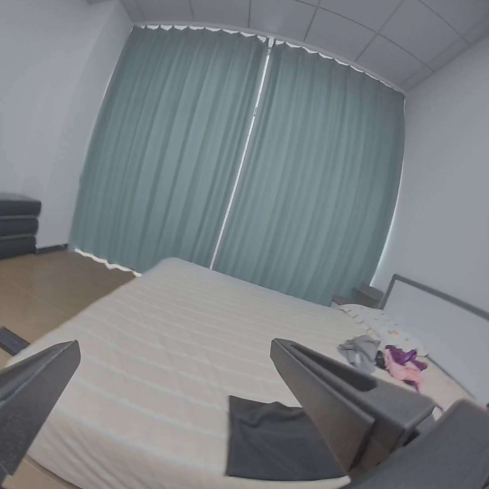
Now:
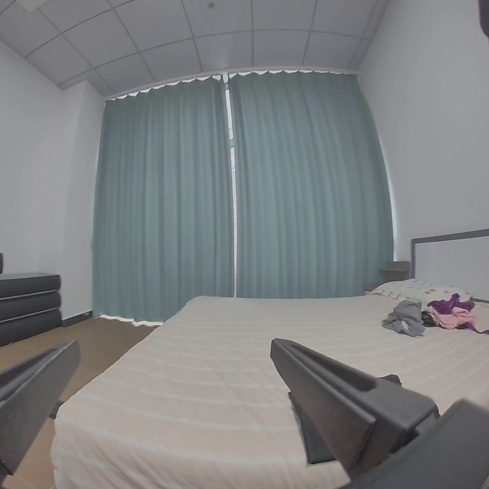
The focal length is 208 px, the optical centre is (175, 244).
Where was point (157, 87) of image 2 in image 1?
[193, 27]
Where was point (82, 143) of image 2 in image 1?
[95, 66]
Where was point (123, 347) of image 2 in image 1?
[90, 291]
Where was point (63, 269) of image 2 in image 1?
[46, 196]
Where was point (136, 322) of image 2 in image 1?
[109, 264]
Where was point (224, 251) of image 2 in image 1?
[212, 219]
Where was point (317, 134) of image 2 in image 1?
[344, 135]
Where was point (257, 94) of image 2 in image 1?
[298, 72]
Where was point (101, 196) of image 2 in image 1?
[102, 128]
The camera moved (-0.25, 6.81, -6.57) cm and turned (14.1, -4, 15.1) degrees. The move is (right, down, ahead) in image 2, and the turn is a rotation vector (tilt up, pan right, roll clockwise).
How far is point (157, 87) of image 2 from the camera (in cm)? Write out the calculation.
Match in image 1: (193, 27)
Lens distortion: too large to triangulate
Estimated depth ≈ 229.2 cm
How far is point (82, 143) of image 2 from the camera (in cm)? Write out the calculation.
Match in image 1: (95, 66)
Lens distortion: too large to triangulate
Estimated depth ≈ 216.4 cm
